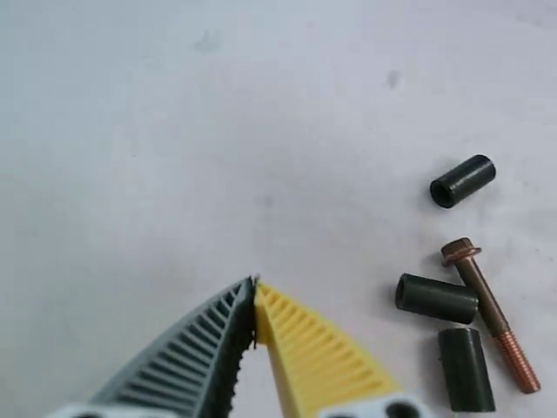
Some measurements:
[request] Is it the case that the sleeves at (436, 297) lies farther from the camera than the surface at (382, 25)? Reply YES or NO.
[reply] NO.
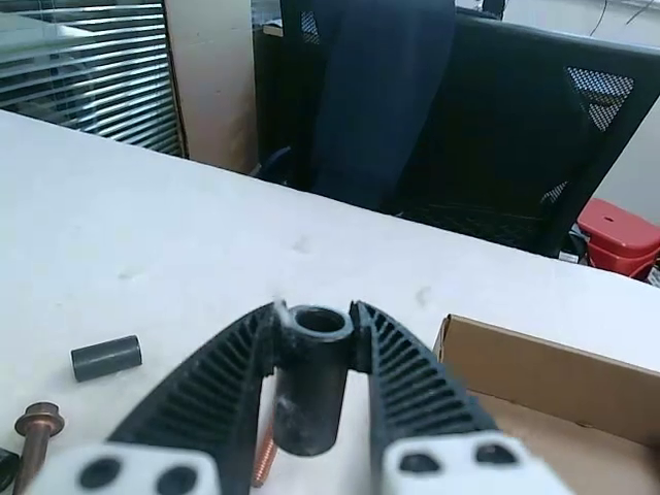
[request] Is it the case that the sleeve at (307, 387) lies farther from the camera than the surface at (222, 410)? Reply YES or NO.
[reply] YES.
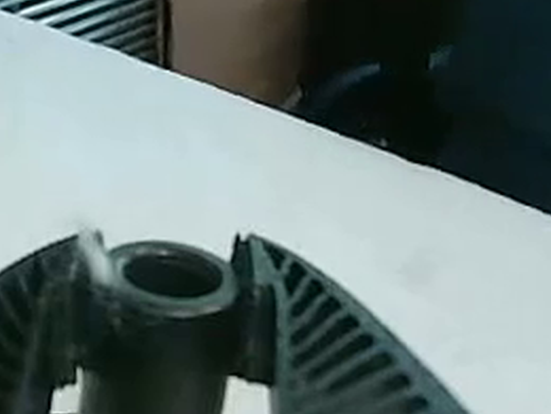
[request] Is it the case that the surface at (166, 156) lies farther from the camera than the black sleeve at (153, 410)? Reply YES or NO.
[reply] YES.
